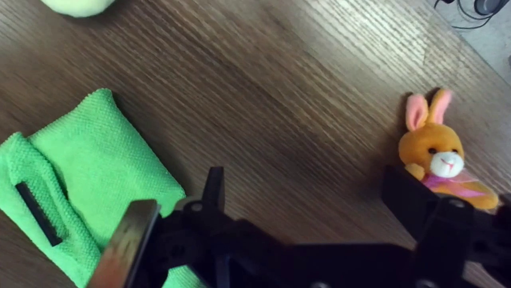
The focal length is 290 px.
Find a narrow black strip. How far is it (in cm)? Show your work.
Position in the image: (36, 210)
Edge pixels: (19, 183), (57, 244)
Size in pixels = √((57 − 19)² + (244 − 183)²) = 72 px
Actual size ≈ 5.0 cm
Depth = focal length × actual size / size in pixels = 290 × 5.0 / 72 = 20.1 cm
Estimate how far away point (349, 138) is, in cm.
21.2
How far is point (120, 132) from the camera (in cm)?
19.4
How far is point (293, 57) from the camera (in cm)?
19.7
